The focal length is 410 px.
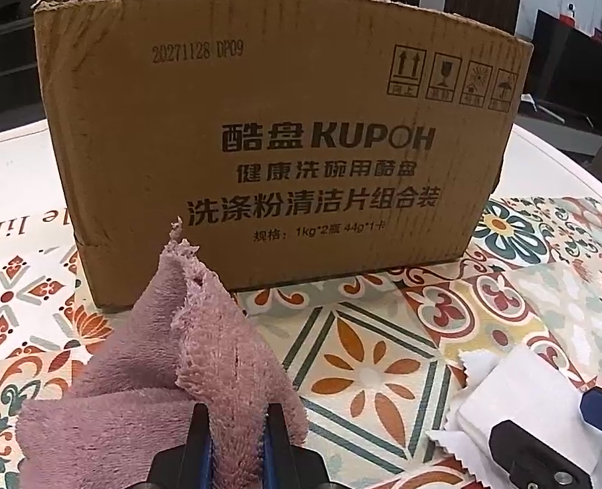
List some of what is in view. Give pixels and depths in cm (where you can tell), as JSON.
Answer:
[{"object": "mauve fluffy cloth", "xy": [167, 406]}, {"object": "brown cardboard box", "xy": [275, 153], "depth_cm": 17.0}]

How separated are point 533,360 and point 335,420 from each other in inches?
4.82

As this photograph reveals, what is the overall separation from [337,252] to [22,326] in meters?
0.176

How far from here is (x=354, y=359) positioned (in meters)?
0.191

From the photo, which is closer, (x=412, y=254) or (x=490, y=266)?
(x=412, y=254)

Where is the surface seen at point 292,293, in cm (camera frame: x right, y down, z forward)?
(-0.5, 2.7, 22.1)

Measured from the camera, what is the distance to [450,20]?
15.5 cm

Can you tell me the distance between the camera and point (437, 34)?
0.158 meters

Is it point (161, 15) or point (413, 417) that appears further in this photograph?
point (413, 417)

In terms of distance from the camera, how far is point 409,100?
17.5 cm

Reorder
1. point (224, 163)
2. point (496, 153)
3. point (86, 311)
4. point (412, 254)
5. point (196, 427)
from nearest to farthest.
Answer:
point (196, 427) → point (224, 163) → point (86, 311) → point (496, 153) → point (412, 254)

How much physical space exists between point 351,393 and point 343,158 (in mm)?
106

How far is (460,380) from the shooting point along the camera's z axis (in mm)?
187

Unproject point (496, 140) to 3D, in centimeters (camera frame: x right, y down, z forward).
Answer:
(11.0, -6.1, 20.6)

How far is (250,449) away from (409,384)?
0.109 m

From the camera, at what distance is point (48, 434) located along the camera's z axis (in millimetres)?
120

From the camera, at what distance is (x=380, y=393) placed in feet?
0.577

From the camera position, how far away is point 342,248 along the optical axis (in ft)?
0.717
